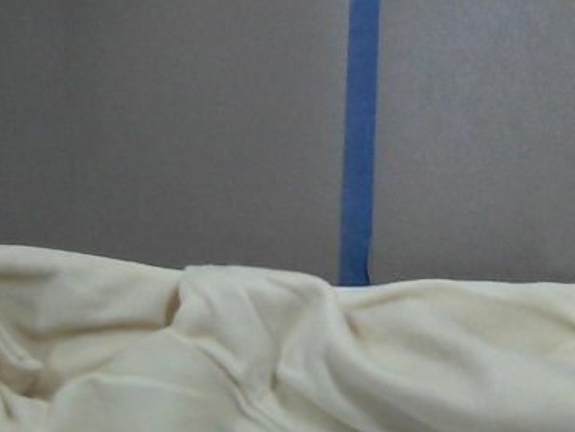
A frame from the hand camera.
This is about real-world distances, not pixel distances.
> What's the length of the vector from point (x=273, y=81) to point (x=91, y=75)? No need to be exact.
Approx. 2 in
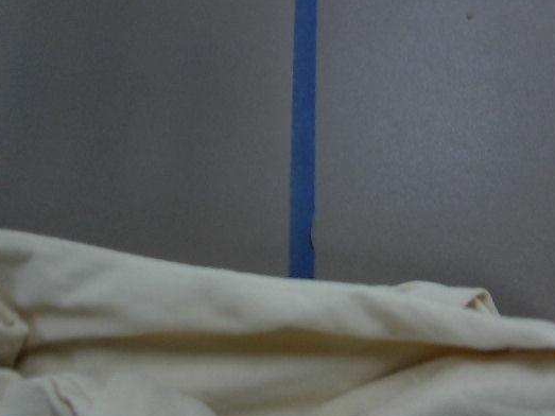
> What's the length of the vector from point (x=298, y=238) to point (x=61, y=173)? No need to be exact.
Approx. 4 in
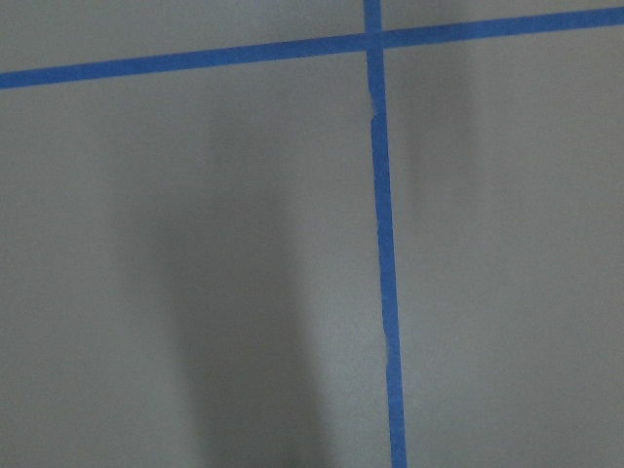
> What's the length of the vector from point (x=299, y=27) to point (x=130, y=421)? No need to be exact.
Approx. 11 in
